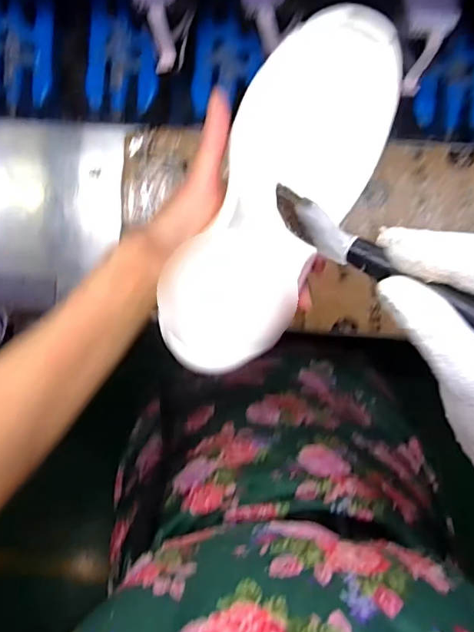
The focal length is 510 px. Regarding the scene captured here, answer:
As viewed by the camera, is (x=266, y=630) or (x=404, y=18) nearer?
(x=266, y=630)

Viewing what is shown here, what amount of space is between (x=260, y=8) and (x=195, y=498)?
48.9 centimetres

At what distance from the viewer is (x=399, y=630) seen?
0.758 feet

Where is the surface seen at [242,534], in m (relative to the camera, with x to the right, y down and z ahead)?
(0.003, 0.125, 0.291)

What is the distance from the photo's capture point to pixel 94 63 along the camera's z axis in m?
0.634

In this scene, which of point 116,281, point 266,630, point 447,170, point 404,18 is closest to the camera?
point 266,630

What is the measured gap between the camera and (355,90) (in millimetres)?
283

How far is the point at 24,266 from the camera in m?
0.636

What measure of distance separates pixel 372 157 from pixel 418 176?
0.333 m

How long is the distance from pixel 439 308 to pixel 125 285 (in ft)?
0.650

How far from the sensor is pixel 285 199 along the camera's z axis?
0.279 metres

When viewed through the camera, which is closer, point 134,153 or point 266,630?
point 266,630

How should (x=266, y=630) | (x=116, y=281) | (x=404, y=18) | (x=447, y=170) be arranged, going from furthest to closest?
(x=447, y=170) > (x=404, y=18) > (x=116, y=281) > (x=266, y=630)

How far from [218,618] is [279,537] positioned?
0.219 ft

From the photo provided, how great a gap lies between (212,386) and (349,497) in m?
0.239

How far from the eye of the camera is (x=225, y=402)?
0.523 m

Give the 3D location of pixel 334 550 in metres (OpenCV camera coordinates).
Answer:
(0.053, 0.127, 0.277)

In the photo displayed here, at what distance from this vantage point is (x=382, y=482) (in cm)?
42.5

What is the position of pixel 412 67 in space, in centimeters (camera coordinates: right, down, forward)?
(19.5, -27.6, 55.9)

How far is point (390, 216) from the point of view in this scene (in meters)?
0.608

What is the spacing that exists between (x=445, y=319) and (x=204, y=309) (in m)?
0.153

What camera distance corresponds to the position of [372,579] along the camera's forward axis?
256 mm

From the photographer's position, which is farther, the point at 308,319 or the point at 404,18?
the point at 308,319
